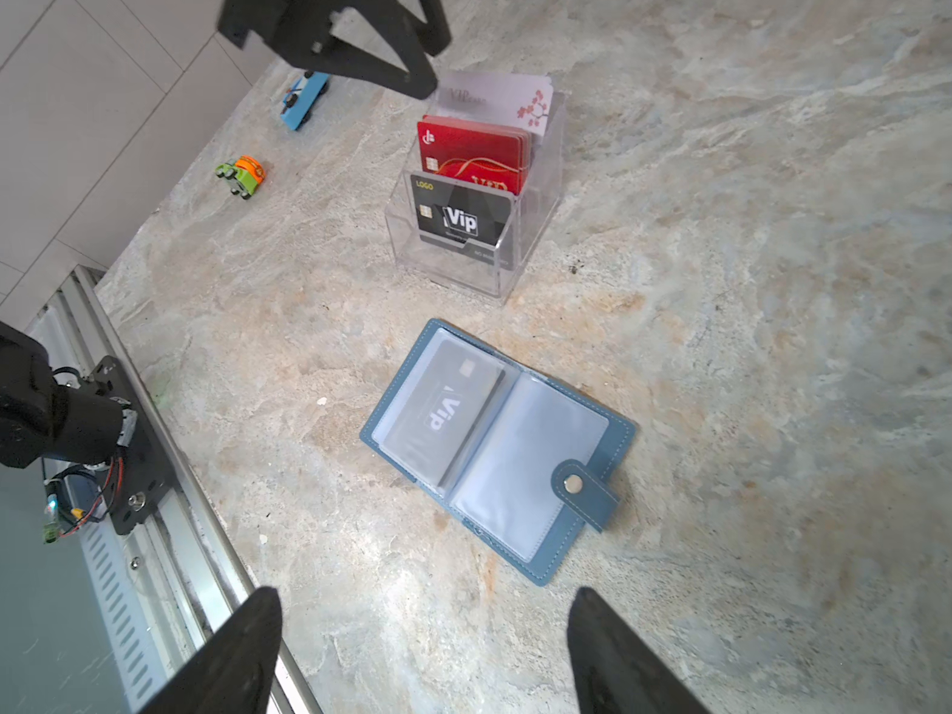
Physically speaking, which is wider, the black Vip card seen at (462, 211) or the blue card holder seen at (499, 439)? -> The blue card holder.
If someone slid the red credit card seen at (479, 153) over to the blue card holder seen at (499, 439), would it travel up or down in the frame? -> Down.
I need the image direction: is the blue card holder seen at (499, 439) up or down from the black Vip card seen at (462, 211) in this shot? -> Down.
